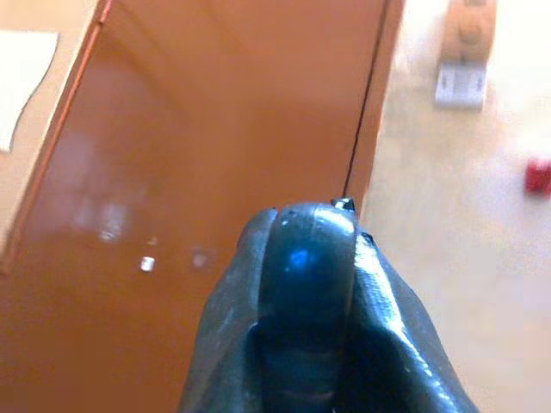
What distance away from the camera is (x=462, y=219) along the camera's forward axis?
0.604 m

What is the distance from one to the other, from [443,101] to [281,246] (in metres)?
0.721

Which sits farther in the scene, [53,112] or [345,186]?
[53,112]

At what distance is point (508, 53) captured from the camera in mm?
650

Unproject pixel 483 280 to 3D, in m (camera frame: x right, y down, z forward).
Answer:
(0.344, 0.132, 0.571)

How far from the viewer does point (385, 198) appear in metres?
0.665

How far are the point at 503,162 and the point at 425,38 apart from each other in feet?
0.998

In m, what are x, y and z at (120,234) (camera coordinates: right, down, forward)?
(-0.379, 0.083, 0.851)

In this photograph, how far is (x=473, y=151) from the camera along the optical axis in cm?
62.6

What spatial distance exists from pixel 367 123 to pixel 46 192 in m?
0.845

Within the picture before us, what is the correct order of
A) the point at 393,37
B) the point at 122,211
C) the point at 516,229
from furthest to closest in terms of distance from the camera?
the point at 122,211, the point at 393,37, the point at 516,229

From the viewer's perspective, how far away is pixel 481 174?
611 mm

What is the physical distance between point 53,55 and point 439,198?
1.106 meters

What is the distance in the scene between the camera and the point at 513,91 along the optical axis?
0.629 metres

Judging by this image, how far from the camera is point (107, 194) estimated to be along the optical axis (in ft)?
2.888

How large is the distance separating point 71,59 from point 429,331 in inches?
46.98

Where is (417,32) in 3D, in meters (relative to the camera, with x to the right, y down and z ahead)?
(0.301, -0.353, 0.729)

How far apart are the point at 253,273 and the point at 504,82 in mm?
750

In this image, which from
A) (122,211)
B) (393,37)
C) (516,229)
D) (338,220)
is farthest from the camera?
(122,211)

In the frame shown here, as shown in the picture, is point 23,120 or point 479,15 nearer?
point 479,15

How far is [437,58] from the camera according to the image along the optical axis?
2.299 ft

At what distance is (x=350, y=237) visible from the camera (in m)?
0.062

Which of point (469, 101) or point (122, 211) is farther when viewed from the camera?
point (122, 211)
